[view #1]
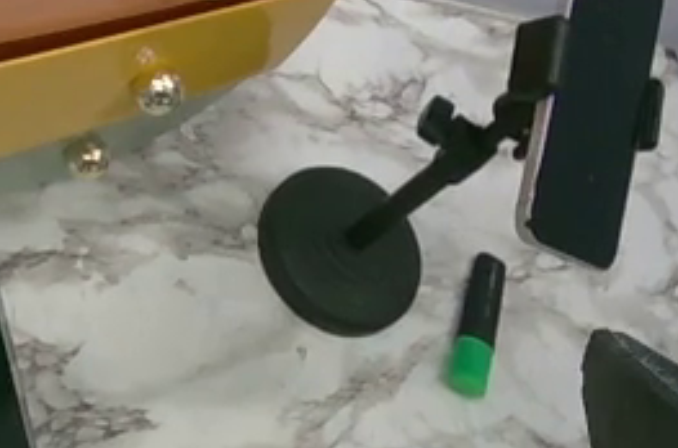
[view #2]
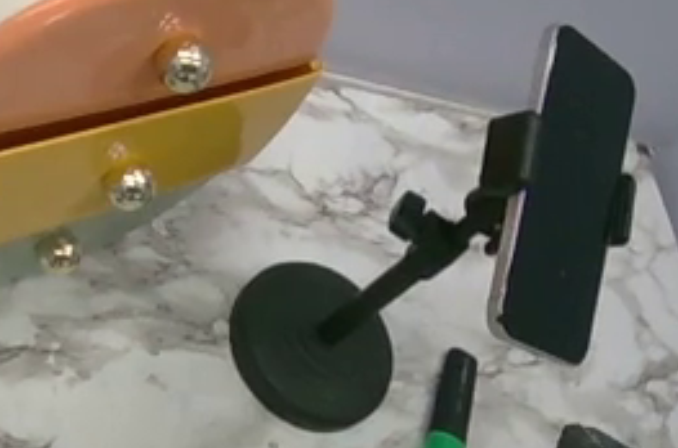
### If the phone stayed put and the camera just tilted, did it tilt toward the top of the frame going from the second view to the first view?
no

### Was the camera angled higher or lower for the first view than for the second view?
lower

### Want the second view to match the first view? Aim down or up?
down

